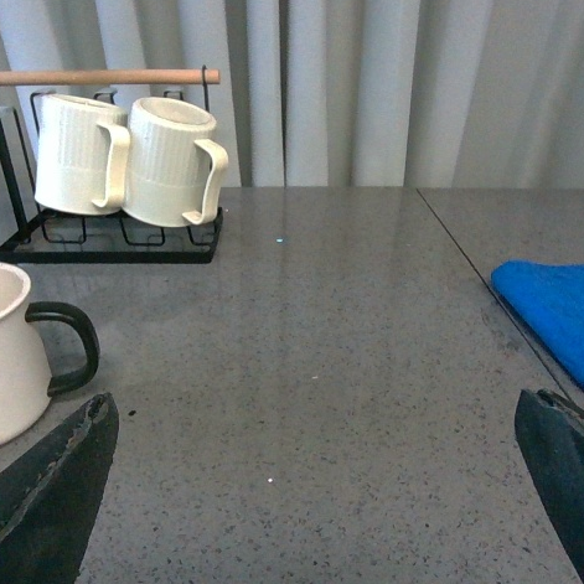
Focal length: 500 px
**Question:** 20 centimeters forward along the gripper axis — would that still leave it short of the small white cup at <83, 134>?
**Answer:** Yes.

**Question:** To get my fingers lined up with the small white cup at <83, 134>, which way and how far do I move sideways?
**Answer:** 16.6 centimeters to the left.

